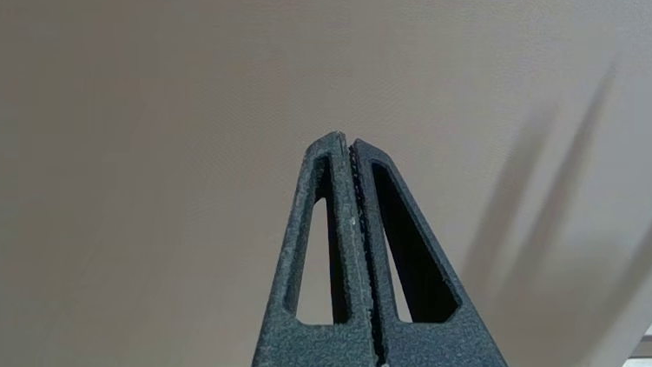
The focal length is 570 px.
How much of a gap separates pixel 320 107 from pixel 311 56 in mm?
44

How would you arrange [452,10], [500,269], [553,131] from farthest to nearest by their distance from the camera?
[500,269] → [553,131] → [452,10]

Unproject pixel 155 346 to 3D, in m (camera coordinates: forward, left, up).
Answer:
(0.640, 0.196, -0.186)

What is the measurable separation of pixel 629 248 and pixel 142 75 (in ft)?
1.577

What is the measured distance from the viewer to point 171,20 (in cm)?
38.0

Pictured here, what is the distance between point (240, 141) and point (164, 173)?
7.4 centimetres

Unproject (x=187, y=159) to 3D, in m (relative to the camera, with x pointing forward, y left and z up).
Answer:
(0.461, 0.115, 0.020)

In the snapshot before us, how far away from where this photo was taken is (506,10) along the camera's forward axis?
391 mm

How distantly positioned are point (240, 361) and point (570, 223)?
15.41 inches

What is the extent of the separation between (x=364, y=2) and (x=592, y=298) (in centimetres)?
42.9

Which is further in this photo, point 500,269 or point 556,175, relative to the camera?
point 500,269

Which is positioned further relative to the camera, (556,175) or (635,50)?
(556,175)

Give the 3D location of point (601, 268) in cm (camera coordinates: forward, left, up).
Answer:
(58.6, -27.6, -8.5)

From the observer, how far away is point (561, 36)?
40.7 centimetres

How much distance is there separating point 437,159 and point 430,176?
0.020 metres

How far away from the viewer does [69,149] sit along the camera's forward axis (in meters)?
0.446

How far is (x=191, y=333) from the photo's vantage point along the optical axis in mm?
624

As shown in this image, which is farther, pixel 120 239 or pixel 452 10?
pixel 120 239

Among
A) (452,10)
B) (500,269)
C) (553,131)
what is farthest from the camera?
(500,269)

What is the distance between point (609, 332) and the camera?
668mm

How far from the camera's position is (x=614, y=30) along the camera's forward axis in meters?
0.408

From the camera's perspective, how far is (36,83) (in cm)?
40.4

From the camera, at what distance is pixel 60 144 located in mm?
443
